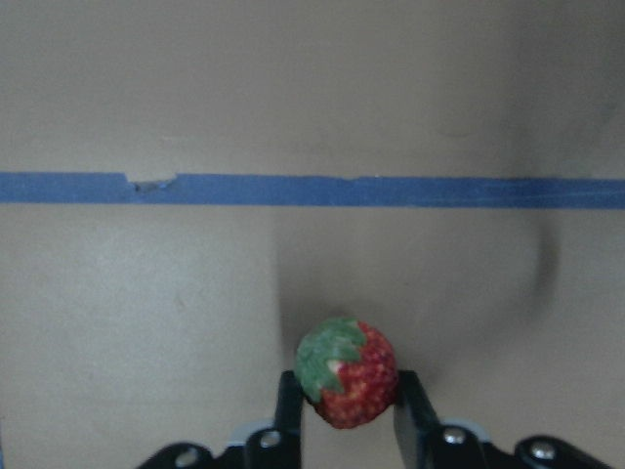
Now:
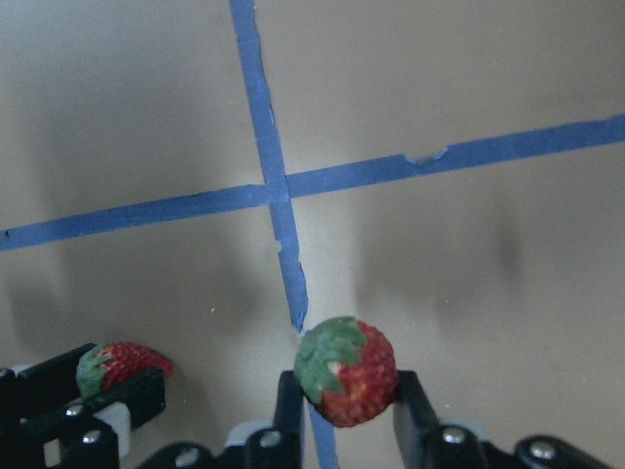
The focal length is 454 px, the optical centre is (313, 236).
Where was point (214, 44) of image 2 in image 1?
out of view
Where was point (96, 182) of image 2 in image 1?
out of view
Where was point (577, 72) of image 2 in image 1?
[330, 120]
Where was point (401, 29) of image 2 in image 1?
[135, 19]
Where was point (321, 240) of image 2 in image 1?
[3, 264]
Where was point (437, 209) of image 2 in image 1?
[156, 249]
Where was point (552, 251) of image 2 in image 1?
[281, 317]
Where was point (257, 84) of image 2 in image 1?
out of view
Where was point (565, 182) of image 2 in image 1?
[304, 241]
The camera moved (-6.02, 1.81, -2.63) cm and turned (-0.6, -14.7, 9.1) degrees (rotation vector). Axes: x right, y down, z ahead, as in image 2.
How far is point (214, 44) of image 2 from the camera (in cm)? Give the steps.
Same point in image 1: out of view, so can't triangulate
Depth ≈ 18.4 cm
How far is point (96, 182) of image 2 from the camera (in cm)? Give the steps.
Same point in image 1: out of view, so can't triangulate
Depth ≈ 20.4 cm
